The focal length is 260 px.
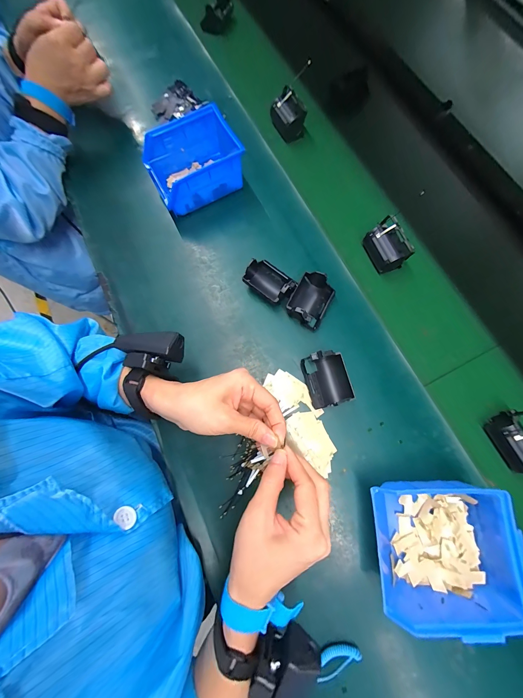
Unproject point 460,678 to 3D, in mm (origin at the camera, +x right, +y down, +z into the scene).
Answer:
(220, 363, 287)

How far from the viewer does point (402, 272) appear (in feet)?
1.328

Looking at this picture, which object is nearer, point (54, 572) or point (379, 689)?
point (54, 572)

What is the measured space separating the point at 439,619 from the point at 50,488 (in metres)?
0.377

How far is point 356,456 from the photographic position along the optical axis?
1.116ft

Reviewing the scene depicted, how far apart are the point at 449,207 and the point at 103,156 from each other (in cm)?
75.9

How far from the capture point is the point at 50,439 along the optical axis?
0.228m

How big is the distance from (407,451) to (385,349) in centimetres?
13.7

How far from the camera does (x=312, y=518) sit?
21.0 cm

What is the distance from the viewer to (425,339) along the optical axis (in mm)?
384

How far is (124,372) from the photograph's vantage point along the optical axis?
0.282 m

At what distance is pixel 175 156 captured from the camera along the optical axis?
43.2cm

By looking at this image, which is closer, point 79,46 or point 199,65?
point 79,46

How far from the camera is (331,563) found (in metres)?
0.315

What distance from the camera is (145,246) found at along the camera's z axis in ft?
1.418

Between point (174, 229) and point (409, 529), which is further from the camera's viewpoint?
point (174, 229)

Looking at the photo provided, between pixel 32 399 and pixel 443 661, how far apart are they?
0.520m

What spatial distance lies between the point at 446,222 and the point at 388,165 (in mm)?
213

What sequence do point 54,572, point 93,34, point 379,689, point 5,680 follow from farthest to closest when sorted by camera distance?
point 93,34
point 379,689
point 54,572
point 5,680

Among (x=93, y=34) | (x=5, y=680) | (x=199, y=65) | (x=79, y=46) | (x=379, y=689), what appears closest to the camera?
(x=5, y=680)

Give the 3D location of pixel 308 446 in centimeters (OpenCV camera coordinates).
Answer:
(6.0, 12.4, 33.2)

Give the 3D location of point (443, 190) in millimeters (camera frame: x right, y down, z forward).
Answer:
(423, -368, 603)

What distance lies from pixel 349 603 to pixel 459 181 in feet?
2.633
